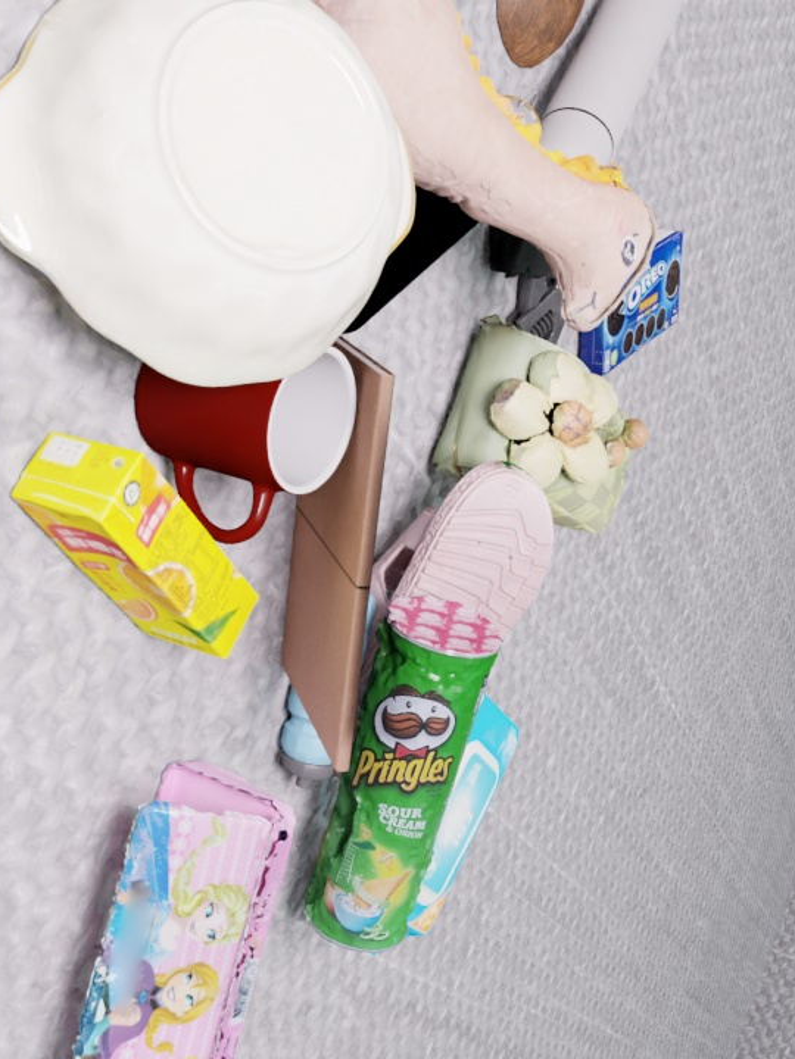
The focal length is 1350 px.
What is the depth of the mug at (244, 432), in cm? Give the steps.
Opposite edges: (135, 417), (355, 417)
True size parallel to the image plane ≈ 10.9 cm
Apparent size = 355 − 135 = 220 px
Distance = focal length × true size ÷ apparent size = 1350 × 10.9 ÷ 220 = 66.9 cm
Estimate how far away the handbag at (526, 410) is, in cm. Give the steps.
Opposite edges: (462, 365), (644, 445)
True size parallel to the image plane ≈ 13.7 cm
Apparent size = √((644 − 462)² + (445 − 365)²) = 199 px
Distance = focal length × true size ÷ apparent size = 1350 × 13.7 ÷ 199 = 92.9 cm
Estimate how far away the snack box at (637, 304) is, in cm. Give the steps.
Opposite edges: (685, 236), (581, 360)
True size parallel to the image plane ≈ 13.3 cm
Apparent size = √((685 − 581)² + (360 − 236)²) = 162 px
Distance = focal length × true size ÷ apparent size = 1350 × 13.3 ÷ 162 = 110.8 cm
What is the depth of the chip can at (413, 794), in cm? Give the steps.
Opposite edges: (445, 602), (353, 948)
True size parallel to the image plane ≈ 22.2 cm
Apparent size = √((445 − 353)² + (948 − 602)²) = 358 px
Distance = focal length × true size ÷ apparent size = 1350 × 22.2 ÷ 358 = 83.7 cm
